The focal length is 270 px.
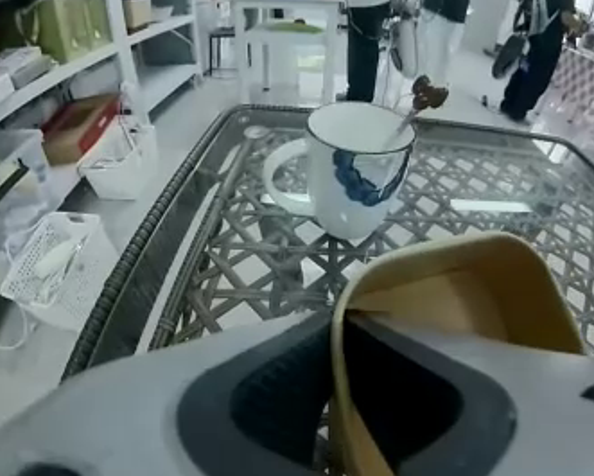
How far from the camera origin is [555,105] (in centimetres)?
195.9

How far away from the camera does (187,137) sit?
5.015 ft

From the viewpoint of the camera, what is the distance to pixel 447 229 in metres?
0.242

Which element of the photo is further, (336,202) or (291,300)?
(291,300)

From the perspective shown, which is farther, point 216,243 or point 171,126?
point 171,126

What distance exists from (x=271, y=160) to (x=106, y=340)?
0.174m

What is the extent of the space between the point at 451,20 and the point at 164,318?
2317 mm

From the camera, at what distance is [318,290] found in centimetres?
20.8

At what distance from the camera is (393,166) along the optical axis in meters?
0.150

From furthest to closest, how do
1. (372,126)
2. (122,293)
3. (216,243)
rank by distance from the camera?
(216,243), (122,293), (372,126)

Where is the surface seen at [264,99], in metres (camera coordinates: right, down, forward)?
(-0.269, -1.034, 1.882)

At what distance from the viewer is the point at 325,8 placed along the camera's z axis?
3.357ft

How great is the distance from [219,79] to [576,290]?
266.4 cm

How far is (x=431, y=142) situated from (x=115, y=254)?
108.5 cm

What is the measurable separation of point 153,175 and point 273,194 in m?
1.347

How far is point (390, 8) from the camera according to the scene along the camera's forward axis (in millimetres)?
1121

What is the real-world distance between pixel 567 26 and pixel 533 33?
0.281 m

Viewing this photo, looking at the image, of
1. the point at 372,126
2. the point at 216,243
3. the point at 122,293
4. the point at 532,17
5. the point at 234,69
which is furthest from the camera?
the point at 234,69

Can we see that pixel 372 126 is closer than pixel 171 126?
Yes

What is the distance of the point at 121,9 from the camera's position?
97.7cm

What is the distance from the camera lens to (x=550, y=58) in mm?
1245

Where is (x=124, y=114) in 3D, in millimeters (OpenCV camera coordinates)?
(-1071, -696, 1418)

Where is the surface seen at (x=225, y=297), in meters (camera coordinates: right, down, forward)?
(-0.053, 0.045, 0.205)
